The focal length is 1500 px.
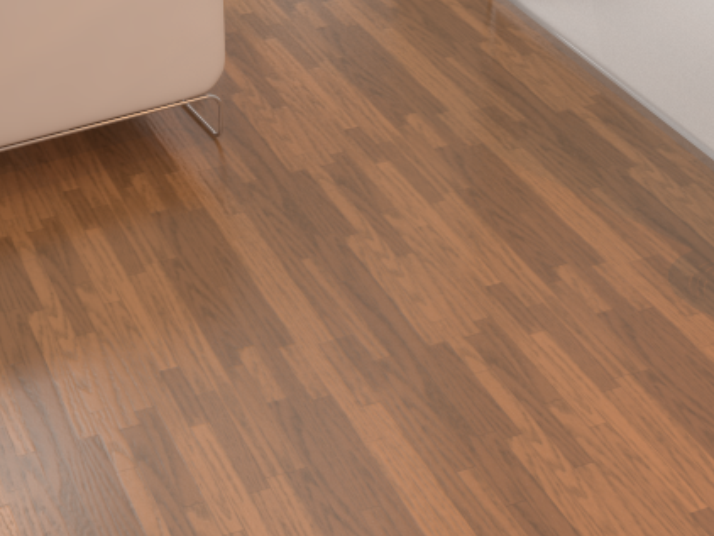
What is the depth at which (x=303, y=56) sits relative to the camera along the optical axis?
14.7 feet

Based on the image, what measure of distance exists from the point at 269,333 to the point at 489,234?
66 cm

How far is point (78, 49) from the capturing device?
145 inches

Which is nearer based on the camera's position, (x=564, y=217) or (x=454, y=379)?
(x=454, y=379)

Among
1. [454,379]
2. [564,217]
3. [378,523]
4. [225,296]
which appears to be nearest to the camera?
[378,523]

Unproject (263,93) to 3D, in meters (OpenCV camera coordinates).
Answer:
(-0.27, -0.50, 4.29)

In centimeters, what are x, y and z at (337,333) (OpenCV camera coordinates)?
(-5, 15, 338)

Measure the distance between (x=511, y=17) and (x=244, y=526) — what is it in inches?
91.9

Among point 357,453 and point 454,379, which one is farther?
point 454,379

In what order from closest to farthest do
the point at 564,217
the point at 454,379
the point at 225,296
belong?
1. the point at 454,379
2. the point at 225,296
3. the point at 564,217

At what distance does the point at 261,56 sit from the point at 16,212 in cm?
105

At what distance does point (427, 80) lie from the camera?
4.37 meters

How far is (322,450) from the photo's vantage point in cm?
307

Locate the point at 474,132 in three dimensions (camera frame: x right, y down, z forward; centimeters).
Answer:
(32, -37, 412)

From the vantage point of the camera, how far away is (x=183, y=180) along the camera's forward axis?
3906mm

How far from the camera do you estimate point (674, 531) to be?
291 centimetres

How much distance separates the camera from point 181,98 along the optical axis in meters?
3.91

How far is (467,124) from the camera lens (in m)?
4.16

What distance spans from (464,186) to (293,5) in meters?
1.18

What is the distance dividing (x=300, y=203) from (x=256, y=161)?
9.5 inches

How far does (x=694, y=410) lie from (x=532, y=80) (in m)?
1.46

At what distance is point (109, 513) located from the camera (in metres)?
2.90
